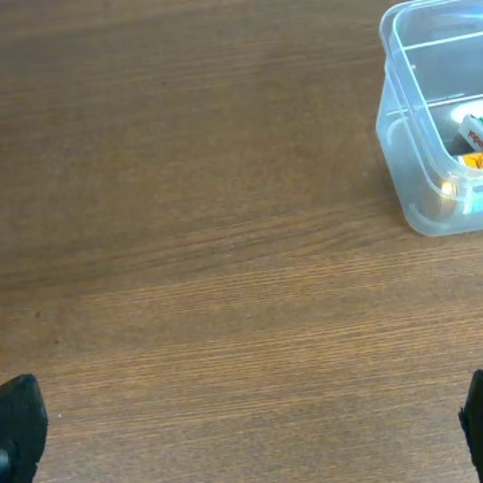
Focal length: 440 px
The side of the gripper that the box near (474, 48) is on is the right.
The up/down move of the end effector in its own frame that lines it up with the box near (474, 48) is 6.1 cm up.
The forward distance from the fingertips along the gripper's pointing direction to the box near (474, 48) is 26.8 cm.
